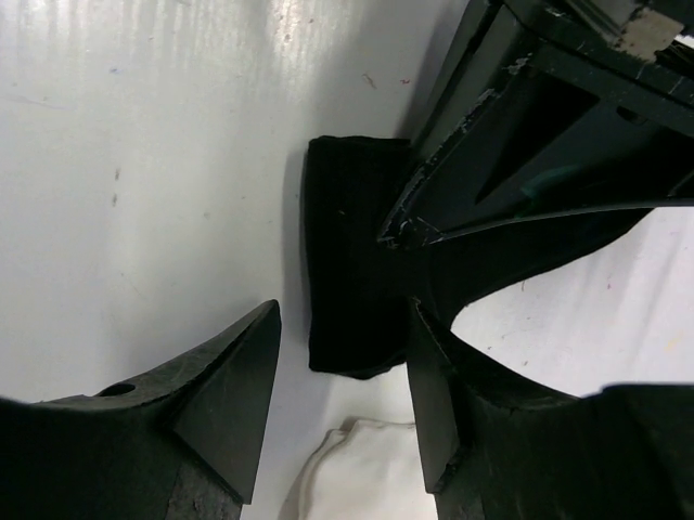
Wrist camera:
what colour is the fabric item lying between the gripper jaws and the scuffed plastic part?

The fabric item is black.

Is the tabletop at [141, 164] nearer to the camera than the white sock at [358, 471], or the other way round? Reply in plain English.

That's the tabletop.

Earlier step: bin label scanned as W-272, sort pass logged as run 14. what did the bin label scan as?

W-272

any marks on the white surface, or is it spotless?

It isn't spotless; there are small dark and reddish specks and faint scuffs on it.

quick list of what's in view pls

gripper jaws, black fabric item, white cloth item, scuffed black plastic part, white surface

